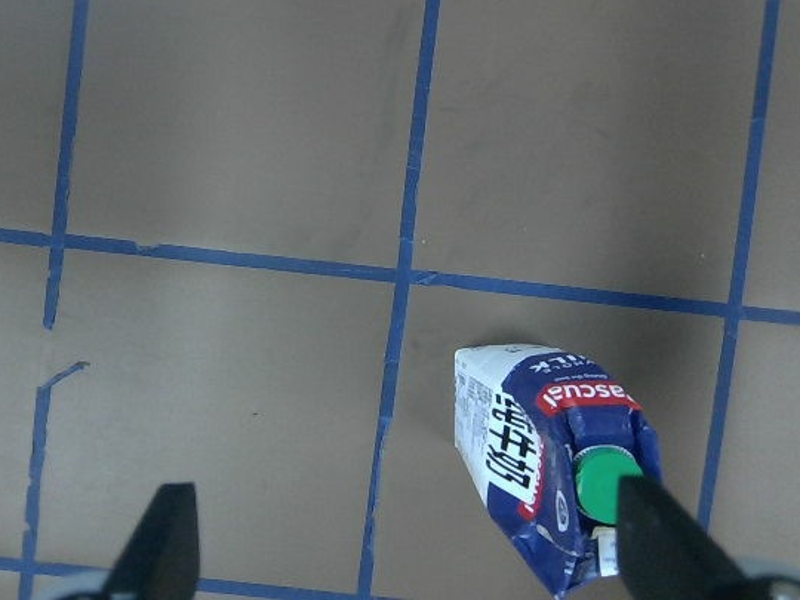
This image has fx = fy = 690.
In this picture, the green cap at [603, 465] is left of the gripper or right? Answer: right
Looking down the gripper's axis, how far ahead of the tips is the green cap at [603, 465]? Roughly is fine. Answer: 0.14 m
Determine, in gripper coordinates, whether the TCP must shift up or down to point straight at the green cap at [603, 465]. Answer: down
